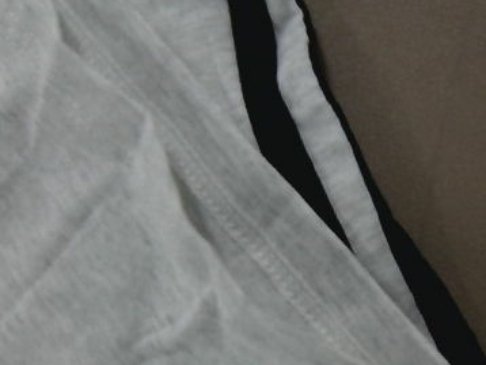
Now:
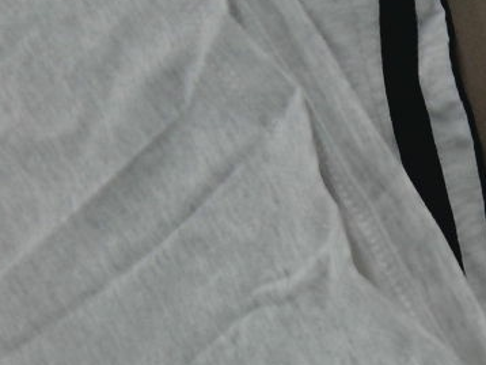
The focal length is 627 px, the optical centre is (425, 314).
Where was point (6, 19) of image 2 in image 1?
out of view
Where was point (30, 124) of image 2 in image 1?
out of view
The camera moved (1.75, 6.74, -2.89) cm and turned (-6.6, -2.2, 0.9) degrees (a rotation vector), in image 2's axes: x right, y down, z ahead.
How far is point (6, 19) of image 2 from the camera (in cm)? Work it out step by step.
Match in image 1: out of view, so can't triangulate
Depth by eye: about 21.1 cm
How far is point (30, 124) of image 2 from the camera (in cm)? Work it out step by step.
Match in image 1: out of view, so can't triangulate
Depth by eye: about 21.3 cm
